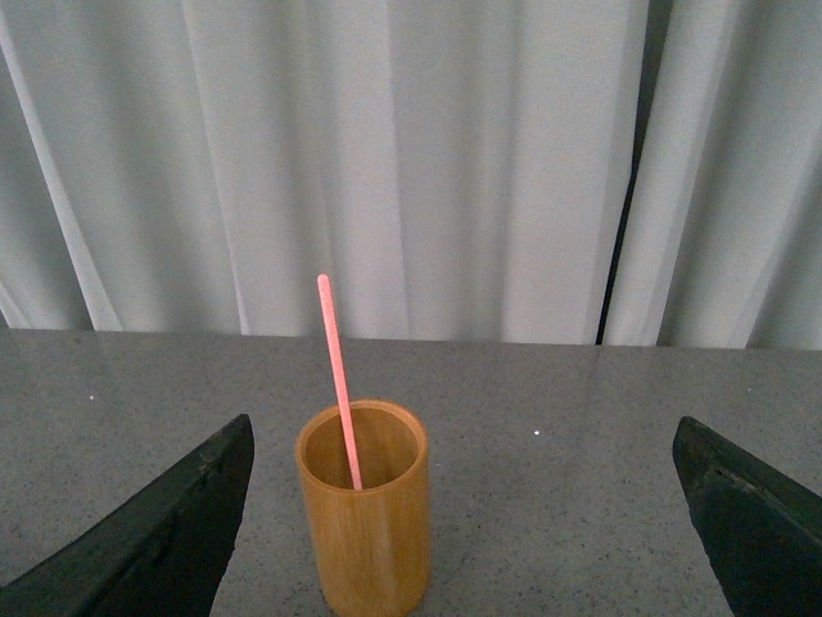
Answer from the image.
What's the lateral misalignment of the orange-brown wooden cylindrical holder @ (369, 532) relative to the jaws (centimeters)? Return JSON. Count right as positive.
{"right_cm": -3.2}

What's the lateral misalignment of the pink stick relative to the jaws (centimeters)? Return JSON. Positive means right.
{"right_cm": -5.6}

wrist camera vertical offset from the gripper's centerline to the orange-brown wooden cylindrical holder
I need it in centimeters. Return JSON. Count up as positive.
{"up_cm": -18.5}

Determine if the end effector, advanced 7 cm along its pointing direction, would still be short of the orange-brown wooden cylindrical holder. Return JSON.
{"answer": true}

